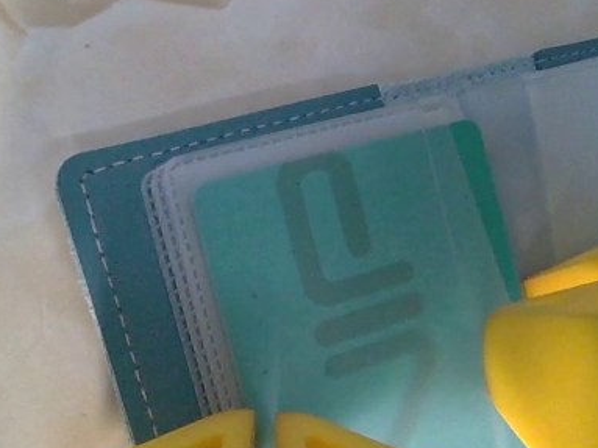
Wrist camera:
Which one is more distant from the lens: the thin teal plastic card at pixel x=364, y=292 or the point at x=587, y=400?
thin teal plastic card at pixel x=364, y=292
Quick one: depth of the point at x=305, y=191? [meters]
0.102
0.057 metres — is the point at x=434, y=236 closer than that to the camera? Write 1 for yes and 0 for no.
0
i need the depth for the point at x=205, y=305
[meters]
0.095
Tell me the distance from the viewpoint to the point at x=450, y=386. [meters]
0.108
Tell me how far into the scene the point at x=71, y=106 sits, measured from the camera. [meters]
0.096
Find the depth of the point at x=108, y=80. [meters]
0.099
